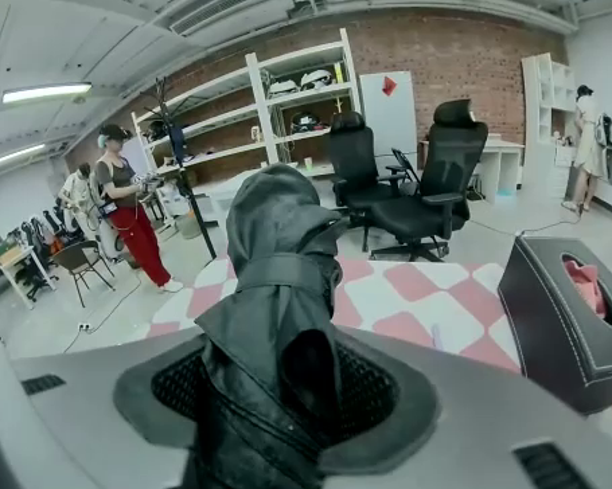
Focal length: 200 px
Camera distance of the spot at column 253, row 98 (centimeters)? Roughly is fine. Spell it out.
Two hundred thirty-two centimetres
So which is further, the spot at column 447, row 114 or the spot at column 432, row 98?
The spot at column 432, row 98
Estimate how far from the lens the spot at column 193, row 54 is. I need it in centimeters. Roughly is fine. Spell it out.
One hundred ninety-five centimetres
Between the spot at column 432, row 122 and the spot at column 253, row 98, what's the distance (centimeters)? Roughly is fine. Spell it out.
Two hundred forty-four centimetres
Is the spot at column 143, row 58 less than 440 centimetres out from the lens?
Yes
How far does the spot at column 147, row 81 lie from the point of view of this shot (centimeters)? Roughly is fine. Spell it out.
Two hundred seventeen centimetres
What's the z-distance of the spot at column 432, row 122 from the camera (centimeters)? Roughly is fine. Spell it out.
Two hundred twenty-three centimetres
